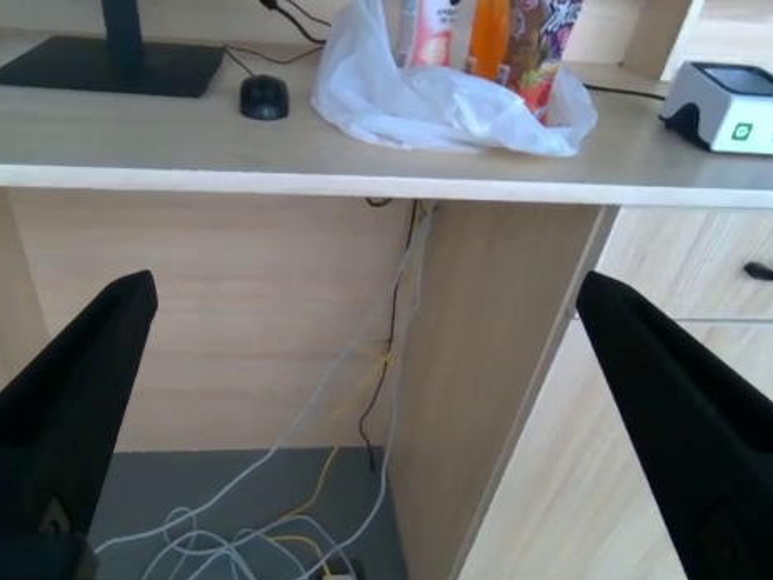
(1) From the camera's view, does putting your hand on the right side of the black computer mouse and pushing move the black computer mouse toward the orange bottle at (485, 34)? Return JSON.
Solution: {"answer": "no"}
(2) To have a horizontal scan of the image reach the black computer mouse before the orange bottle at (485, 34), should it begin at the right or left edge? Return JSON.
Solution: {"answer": "left"}
